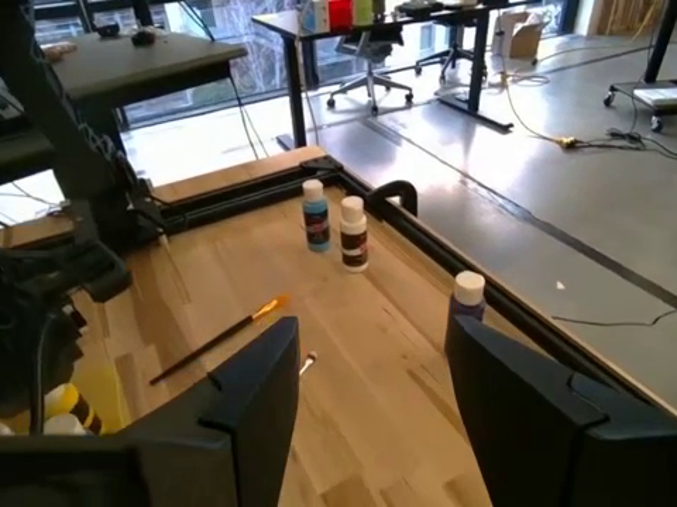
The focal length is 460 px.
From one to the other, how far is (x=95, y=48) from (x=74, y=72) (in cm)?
26.1

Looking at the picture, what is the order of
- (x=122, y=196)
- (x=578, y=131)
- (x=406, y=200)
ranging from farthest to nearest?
(x=578, y=131)
(x=406, y=200)
(x=122, y=196)

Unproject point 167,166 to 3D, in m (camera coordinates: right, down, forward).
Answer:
(-1.098, -0.556, 2.910)

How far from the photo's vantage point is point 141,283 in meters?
0.613

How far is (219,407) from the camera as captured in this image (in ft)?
0.205

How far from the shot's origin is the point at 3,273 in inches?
10.90

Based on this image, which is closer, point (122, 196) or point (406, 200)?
point (122, 196)

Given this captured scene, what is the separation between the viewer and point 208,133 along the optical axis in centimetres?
331.7

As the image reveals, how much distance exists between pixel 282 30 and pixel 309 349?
2.261 meters

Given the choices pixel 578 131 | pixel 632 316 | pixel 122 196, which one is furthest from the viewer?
pixel 578 131

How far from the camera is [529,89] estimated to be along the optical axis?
12.260 ft

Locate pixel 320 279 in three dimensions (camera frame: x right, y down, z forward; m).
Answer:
(-0.023, 0.034, 0.599)

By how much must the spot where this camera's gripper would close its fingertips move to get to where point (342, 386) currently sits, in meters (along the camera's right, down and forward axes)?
(-0.007, 0.116, 0.351)

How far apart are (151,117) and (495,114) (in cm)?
262.5

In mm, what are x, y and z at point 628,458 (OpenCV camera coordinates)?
(32, 23, 50)

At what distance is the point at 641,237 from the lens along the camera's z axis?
6.732 ft

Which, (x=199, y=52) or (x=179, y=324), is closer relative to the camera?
(x=179, y=324)

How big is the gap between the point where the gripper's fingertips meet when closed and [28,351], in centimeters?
25.6

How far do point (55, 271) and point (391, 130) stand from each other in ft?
10.116

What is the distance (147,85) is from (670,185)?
8.579 feet

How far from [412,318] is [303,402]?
0.533 feet

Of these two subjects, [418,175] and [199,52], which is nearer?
[199,52]

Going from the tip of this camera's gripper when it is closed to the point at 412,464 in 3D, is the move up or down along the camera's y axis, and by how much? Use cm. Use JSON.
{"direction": "down", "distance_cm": 16.2}

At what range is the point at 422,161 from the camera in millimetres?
2810

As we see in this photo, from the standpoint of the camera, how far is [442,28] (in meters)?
3.955

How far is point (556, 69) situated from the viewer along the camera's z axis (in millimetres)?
4111

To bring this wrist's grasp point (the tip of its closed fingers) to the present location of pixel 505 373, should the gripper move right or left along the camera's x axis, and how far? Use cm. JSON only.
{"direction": "right", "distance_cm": 1.8}
